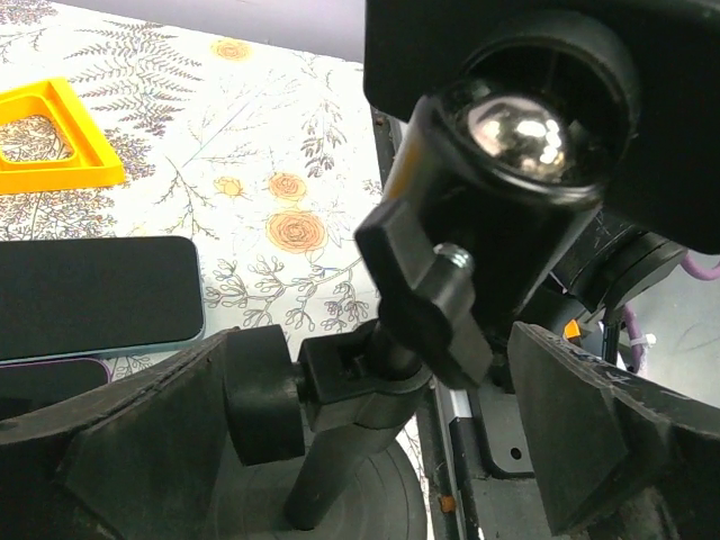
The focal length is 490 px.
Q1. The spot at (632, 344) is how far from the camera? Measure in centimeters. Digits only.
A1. 31.9

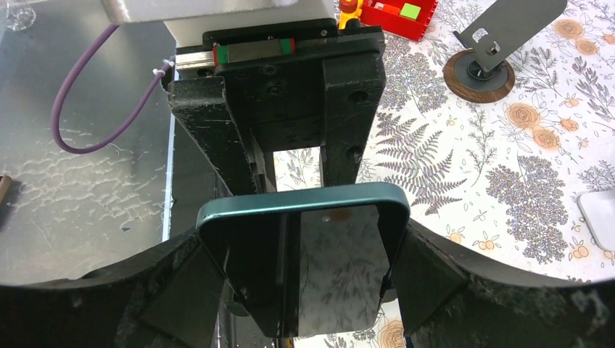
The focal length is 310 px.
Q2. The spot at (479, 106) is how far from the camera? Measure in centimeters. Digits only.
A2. 42.3

